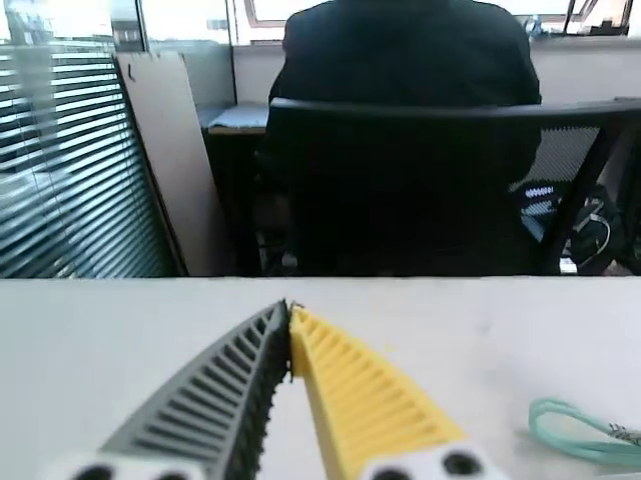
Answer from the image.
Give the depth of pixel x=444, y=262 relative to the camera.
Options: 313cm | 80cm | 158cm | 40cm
80cm
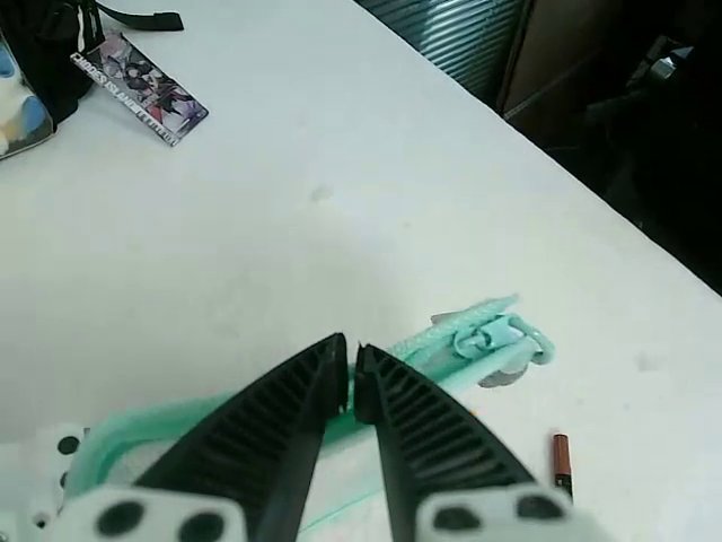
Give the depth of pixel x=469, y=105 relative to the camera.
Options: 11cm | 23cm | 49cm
49cm
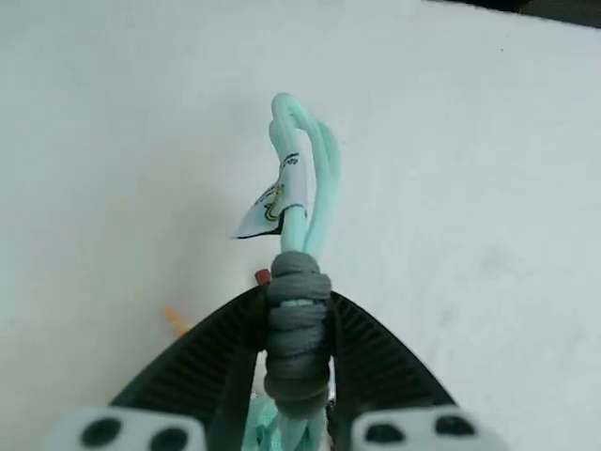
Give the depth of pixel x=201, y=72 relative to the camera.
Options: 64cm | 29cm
29cm
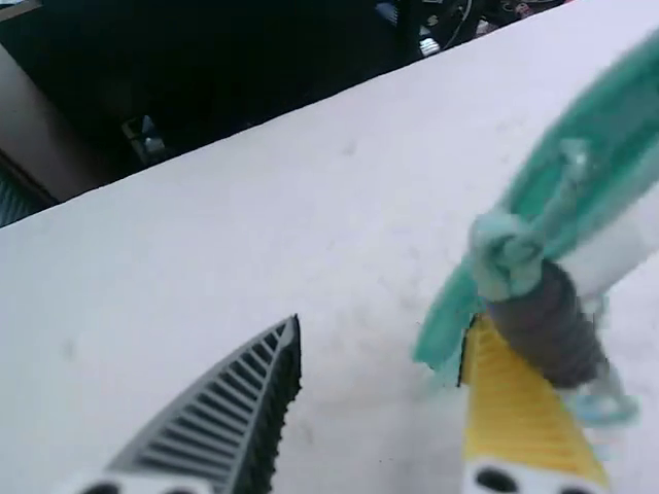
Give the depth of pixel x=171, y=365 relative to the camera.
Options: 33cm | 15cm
33cm
